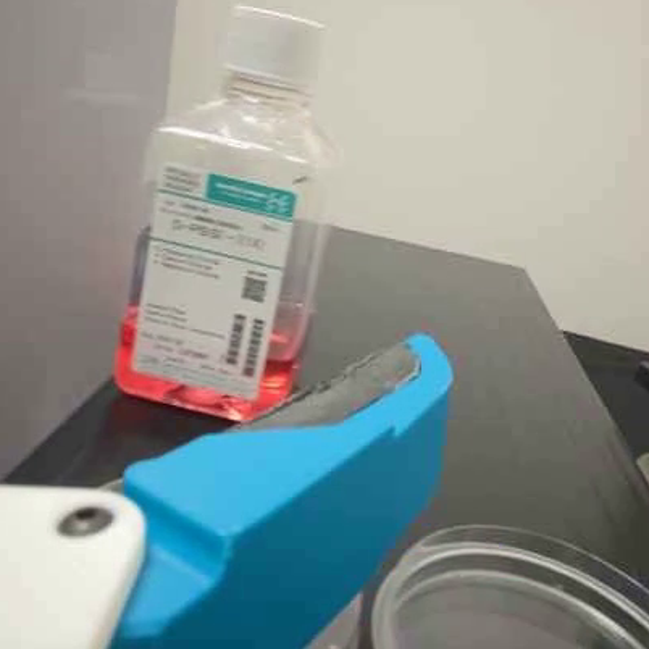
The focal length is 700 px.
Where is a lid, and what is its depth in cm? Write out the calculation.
Location: (270, 47)
Edge pixels: (229, 38), (317, 57)
Apparent size = √((317 - 229)² + (57 - 38)²) = 90 px
Physical size ≈ 3.6 cm
Depth = focal length · physical size / apparent size = 700 · 3.6 / 90 = 28.0 cm
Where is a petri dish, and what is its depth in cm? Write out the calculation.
Location: (485, 588)
Edge pixels: (380, 589), (644, 589)
Apparent size = 644 - 380 = 264 px
Physical size ≈ 8.4 cm
Depth = focal length · physical size / apparent size = 700 · 8.4 / 264 = 22.3 cm
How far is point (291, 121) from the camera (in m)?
0.286
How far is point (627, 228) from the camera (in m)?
1.055
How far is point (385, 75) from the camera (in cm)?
104.3
